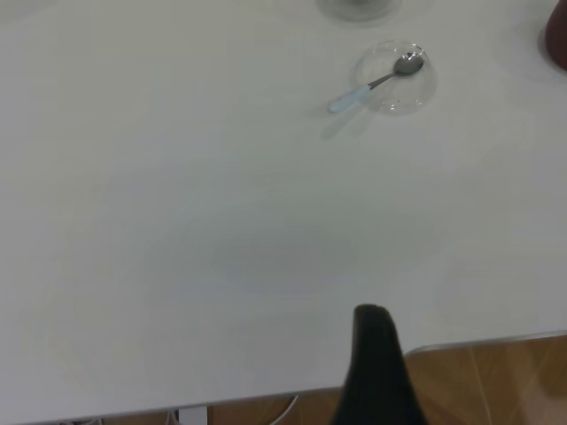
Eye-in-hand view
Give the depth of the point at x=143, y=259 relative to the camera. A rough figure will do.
20 in.
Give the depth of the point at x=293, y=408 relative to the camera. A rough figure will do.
50 in.
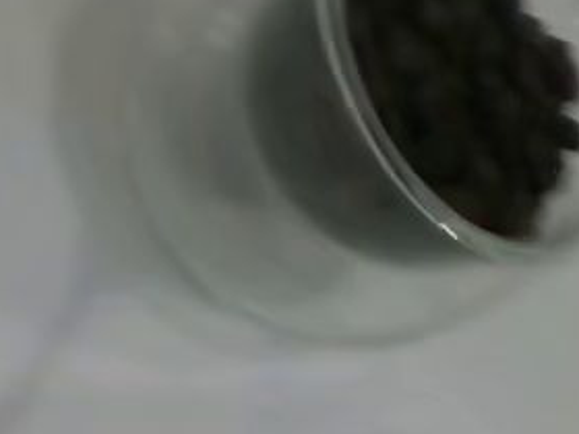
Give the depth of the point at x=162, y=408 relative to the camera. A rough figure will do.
11 in.
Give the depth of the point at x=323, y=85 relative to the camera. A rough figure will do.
9 in.
